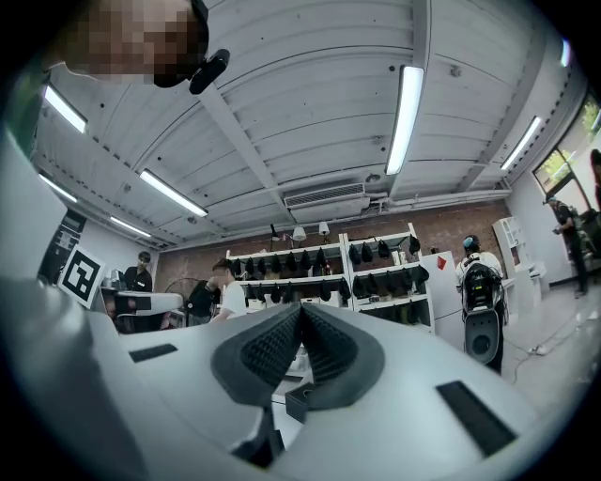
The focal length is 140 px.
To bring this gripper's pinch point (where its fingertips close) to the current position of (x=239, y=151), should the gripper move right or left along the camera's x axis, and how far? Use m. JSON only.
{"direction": "left", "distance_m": 0.719}

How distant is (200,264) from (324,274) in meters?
3.468

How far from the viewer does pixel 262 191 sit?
2.059 metres

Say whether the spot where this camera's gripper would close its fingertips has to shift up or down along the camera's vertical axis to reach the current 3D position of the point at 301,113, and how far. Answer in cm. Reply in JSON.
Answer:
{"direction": "up", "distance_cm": 135.3}

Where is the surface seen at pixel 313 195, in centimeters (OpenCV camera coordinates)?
(16.2, -62.3, 219.7)

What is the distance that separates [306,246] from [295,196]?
39.31 inches

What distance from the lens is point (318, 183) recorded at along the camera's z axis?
2285 millimetres

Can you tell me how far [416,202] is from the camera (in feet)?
6.894

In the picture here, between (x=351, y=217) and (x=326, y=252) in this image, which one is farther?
(x=351, y=217)

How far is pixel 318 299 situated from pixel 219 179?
235.4cm

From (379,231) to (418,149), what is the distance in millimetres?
1522

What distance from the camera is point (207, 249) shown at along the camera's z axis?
3.513 metres

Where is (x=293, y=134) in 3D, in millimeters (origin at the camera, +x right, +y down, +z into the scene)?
(-113, -1193, 1481)

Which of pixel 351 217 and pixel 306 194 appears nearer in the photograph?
pixel 306 194

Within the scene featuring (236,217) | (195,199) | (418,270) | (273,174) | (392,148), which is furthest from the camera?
(236,217)

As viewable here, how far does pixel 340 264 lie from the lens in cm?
240.3

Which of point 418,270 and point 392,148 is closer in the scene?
point 392,148

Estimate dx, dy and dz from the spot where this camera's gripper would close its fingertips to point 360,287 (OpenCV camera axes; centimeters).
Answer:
(70.8, 58.4, 150.9)

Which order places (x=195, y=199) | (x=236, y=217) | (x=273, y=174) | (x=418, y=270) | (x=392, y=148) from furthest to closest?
(x=236, y=217) > (x=195, y=199) > (x=273, y=174) > (x=418, y=270) > (x=392, y=148)

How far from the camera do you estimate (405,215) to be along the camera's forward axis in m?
2.439

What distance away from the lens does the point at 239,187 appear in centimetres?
224.9

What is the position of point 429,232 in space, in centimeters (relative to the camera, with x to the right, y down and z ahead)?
(241.7, -5.0, 218.1)

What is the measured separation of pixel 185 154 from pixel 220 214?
163.8 cm

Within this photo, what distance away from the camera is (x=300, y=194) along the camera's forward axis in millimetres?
2211

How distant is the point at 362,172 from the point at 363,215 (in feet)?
2.857

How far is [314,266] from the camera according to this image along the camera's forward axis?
203.6 centimetres

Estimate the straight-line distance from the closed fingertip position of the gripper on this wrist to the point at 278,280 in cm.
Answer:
198.9
